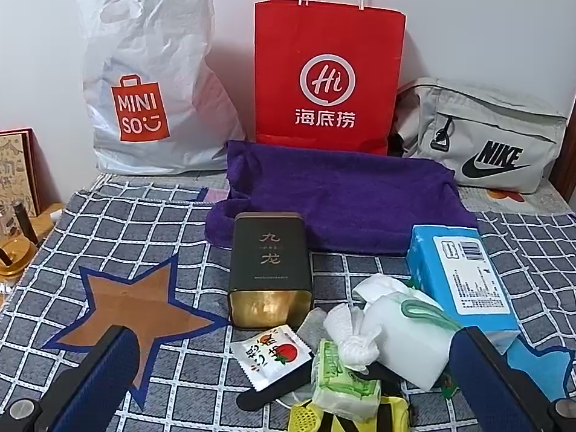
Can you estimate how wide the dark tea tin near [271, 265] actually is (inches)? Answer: 3.1 inches or so.
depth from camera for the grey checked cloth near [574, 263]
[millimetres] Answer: Close to 465 millimetres.
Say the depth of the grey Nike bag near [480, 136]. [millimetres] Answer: 568 millimetres or so.
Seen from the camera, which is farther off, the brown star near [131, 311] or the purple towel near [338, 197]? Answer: The purple towel, it's more distant.
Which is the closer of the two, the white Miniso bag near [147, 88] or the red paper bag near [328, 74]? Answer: The white Miniso bag is nearer.
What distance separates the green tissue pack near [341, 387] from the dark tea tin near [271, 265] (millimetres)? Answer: My estimate is 135 millimetres.
